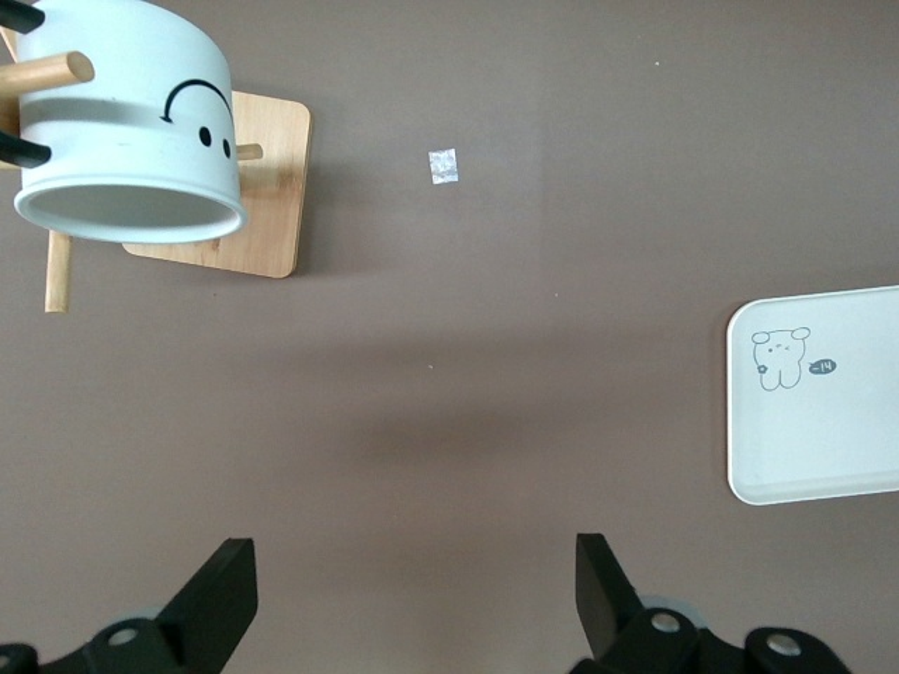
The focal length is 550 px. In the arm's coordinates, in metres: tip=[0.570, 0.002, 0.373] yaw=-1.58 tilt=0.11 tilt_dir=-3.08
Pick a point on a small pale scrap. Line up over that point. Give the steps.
Small pale scrap: pixel (444, 172)
Spot straight below the gripper: (440, 329)
Gap right in the image ~ 0.007 m
Gap up in the image ~ 0.148 m
Image right, in the arm's axes = (cos(yaw), sin(yaw)) = (cos(-1.58), sin(-1.58)) = (-0.009, -1.000)
Image up, in the arm's axes = (-sin(yaw), cos(yaw)) = (1.000, -0.009)
Move = gap right * image right + gap up * image up = 0.007 * (-0.009, -1.000) + 0.148 * (1.000, -0.009) = (0.148, -0.008) m
Target = tip + move = (0.570, 0.002) + (0.148, -0.008) = (0.718, -0.006) m
Length of the move = sqrt(0.148**2 + (-0.008)**2) = 0.148 m
Lined up before moving (within 0.02 m)? 0.148 >= 0.02, so no
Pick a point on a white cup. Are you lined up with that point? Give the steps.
White cup: pixel (138, 169)
Spot straight below the gripper: (440, 329)
Gap right in the image ~ -0.118 m
Gap up in the image ~ 0.121 m
Image right, in the arm's axes = (cos(yaw), sin(yaw)) = (cos(-1.58), sin(-1.58)) = (-0.009, -1.000)
Image up, in the arm's axes = (-sin(yaw), cos(yaw)) = (1.000, -0.009)
Move = gap right * image right + gap up * image up = -0.118 * (-0.009, -1.000) + 0.121 * (1.000, -0.009) = (0.122, 0.117) m
Target = tip + move = (0.570, 0.002) + (0.122, 0.117) = (0.692, 0.119) m
Length of the move = sqrt(0.122**2 + 0.117**2) = 0.169 m
Lined up (within 0.02 m)? 0.169 >= 0.02, so no
